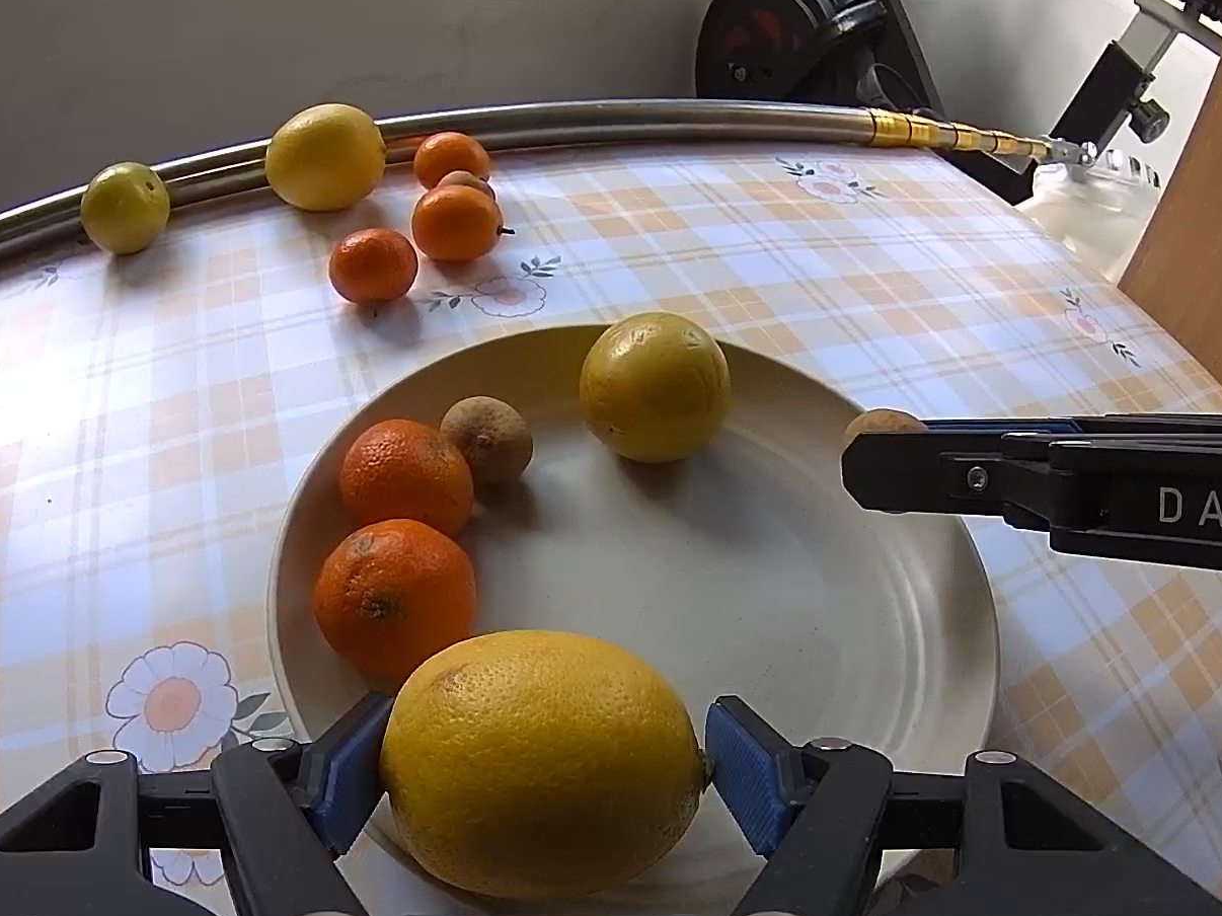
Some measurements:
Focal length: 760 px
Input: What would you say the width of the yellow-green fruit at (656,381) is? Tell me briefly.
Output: Close to 44 millimeters.
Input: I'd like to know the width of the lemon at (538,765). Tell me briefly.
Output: Approximately 53 millimeters.
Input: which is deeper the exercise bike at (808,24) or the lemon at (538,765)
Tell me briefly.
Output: The exercise bike is more distant.
